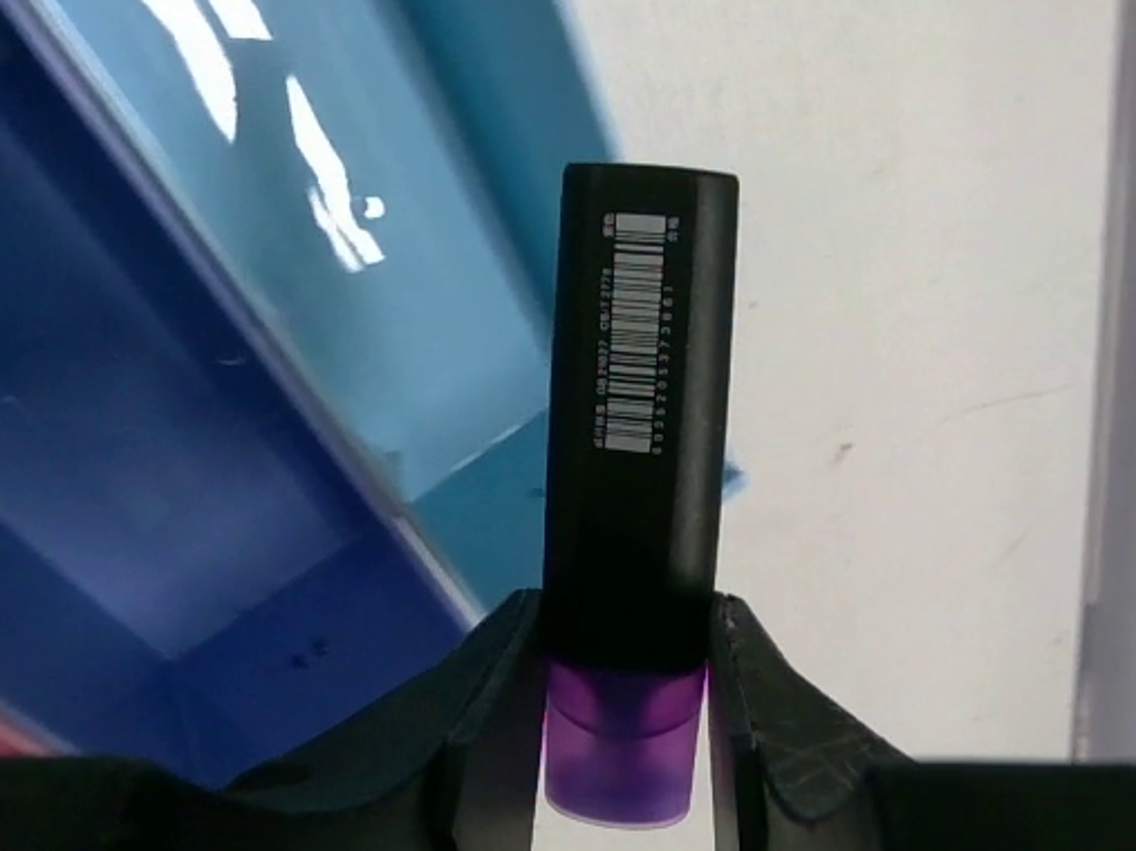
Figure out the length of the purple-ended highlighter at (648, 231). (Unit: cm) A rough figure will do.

Roughly 10 centimeters.

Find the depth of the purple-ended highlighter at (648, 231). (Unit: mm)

Roughly 115 millimeters.

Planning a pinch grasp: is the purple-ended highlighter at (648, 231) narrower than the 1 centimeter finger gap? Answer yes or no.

No.

